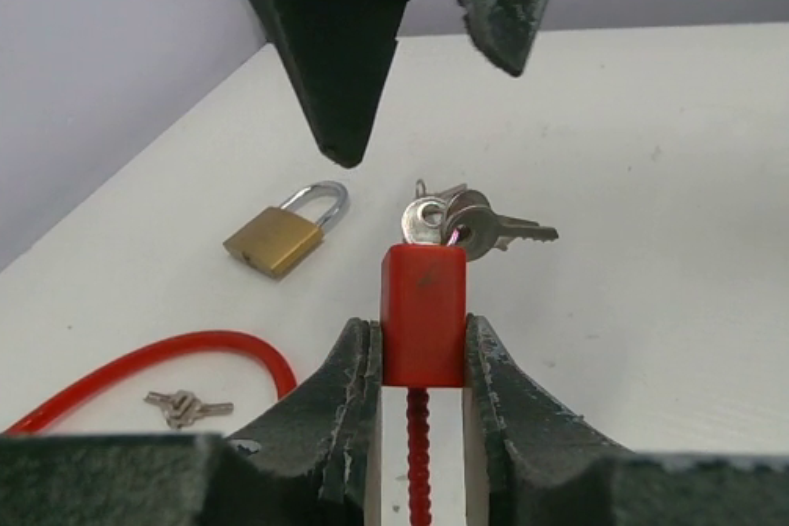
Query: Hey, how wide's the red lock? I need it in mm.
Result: 18
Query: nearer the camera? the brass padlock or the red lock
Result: red lock
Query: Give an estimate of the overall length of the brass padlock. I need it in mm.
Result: 101
